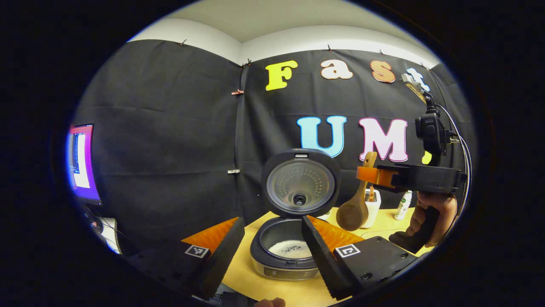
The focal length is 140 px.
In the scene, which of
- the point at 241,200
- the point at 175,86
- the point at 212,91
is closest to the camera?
the point at 175,86

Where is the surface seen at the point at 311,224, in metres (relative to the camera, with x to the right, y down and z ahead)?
(0.040, 0.081, 0.122)

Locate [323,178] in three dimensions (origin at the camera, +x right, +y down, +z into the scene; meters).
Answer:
(0.145, 0.073, 0.365)

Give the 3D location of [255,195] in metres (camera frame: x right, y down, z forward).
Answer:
(-0.135, 0.361, 1.024)

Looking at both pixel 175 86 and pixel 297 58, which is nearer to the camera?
pixel 175 86

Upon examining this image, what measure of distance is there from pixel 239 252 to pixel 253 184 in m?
0.677

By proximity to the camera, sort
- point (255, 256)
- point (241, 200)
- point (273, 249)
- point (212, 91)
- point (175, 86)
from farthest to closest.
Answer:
point (241, 200) → point (212, 91) → point (175, 86) → point (273, 249) → point (255, 256)

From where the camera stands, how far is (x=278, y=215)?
0.426m

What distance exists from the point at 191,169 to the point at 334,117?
970 mm

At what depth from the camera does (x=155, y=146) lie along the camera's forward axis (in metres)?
0.519

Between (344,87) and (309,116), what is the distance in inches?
14.18

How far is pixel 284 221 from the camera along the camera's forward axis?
390 mm

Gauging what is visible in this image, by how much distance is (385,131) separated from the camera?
621 mm

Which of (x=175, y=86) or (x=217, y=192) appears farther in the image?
(x=217, y=192)

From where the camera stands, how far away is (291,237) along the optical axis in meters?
0.392

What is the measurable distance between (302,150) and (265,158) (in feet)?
2.217

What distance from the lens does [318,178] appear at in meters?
0.372

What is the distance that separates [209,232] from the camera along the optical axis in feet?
0.323

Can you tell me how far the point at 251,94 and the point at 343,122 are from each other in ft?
2.565

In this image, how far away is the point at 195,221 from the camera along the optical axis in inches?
26.82

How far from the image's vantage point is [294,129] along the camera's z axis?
0.918 m

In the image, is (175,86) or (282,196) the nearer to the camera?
(282,196)

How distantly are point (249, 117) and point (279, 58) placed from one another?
68.1 cm
